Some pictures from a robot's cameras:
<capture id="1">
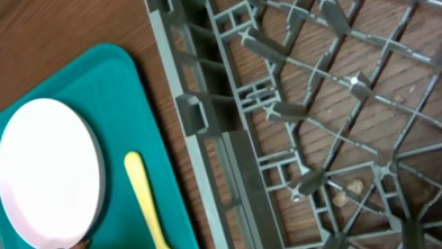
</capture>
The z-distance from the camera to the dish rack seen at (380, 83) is 29.1 cm.
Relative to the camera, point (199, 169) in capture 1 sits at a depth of 24.6 cm.
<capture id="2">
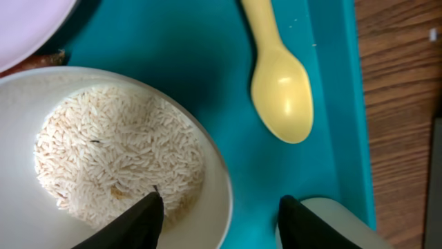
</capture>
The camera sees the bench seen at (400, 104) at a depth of 14.6 cm.
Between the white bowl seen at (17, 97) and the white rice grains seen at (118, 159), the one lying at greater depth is the white rice grains.
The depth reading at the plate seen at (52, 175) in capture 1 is 44.2 cm.
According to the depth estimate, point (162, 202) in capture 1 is 37.4 cm from the camera.
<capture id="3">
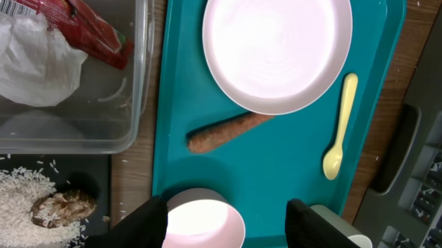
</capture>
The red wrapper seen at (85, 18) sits 22.5 cm from the camera.
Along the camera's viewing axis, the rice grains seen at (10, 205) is 27.7 cm out.
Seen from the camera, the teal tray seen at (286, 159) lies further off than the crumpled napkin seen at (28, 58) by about 14.5 cm.
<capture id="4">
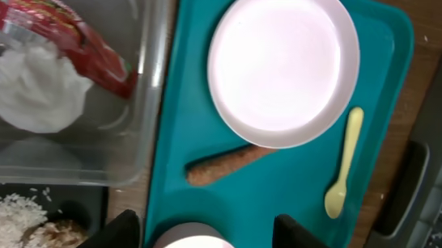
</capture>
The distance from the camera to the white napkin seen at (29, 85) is 21.3 cm.
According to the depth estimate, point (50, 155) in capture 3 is 27.9 cm from the camera.
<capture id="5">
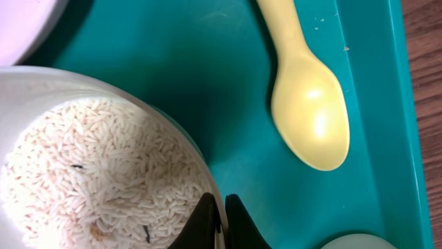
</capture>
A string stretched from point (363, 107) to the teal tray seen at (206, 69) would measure 7.9 cm.
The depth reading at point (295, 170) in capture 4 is 36.1 cm.
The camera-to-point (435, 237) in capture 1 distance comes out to 26.5 cm.
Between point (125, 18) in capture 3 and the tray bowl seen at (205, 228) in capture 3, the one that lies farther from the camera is the tray bowl seen at (205, 228) in capture 3.
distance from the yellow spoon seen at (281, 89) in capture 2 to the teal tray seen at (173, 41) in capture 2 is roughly 6.4 cm
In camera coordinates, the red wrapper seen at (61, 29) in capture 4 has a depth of 23.3 cm.
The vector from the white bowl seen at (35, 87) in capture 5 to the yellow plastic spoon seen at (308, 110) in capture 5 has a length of 11.6 cm.
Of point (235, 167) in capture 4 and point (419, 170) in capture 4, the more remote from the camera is point (419, 170) in capture 4.
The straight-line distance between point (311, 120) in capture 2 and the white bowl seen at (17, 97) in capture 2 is 14.3 cm.
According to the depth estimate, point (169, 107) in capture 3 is 29.1 cm from the camera.
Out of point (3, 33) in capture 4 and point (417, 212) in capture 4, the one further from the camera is point (417, 212) in capture 4.
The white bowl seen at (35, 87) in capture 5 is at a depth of 9.1 cm.
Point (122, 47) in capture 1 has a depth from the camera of 40.1 cm.
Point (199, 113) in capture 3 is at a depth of 30.3 cm.
